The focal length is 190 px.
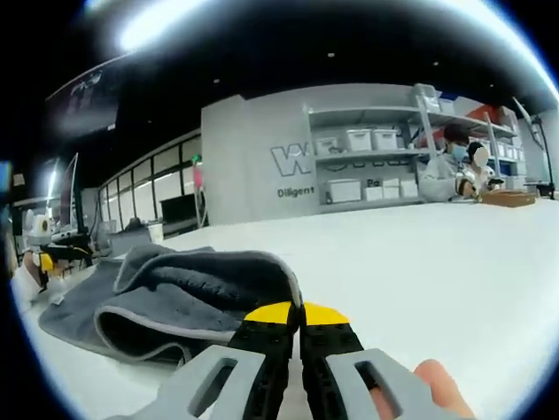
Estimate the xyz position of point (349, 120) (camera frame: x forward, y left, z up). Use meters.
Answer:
(2.220, -0.927, 1.223)

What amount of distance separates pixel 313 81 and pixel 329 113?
94.3cm

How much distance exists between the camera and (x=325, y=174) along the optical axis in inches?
99.99

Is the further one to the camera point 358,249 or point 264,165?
point 264,165

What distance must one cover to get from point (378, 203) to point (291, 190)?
4.031ft

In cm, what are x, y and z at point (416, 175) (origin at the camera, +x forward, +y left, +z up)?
(219.7, -200.6, 53.1)

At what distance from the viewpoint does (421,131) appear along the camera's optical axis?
2.116 m

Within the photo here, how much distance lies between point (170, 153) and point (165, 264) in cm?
438.3

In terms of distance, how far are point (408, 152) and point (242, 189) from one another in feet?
7.471

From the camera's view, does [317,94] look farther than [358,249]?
Yes

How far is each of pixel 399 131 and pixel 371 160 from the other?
2.327ft

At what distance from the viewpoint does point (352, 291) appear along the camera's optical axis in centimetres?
18.9

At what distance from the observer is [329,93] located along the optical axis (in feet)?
7.992

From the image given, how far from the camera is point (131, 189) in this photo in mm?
3996

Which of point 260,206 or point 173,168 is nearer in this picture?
point 260,206

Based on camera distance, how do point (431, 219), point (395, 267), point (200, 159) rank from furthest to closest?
point (200, 159) → point (431, 219) → point (395, 267)

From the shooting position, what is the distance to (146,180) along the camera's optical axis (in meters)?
3.831

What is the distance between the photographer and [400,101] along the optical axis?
217.1cm

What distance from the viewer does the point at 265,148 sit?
8.821 ft

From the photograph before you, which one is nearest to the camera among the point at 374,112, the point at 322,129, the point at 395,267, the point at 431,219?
the point at 395,267

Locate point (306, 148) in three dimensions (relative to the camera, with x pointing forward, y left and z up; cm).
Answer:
(258.9, -37.4, 89.0)

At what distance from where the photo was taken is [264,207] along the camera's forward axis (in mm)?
2772

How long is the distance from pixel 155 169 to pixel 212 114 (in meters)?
2.248
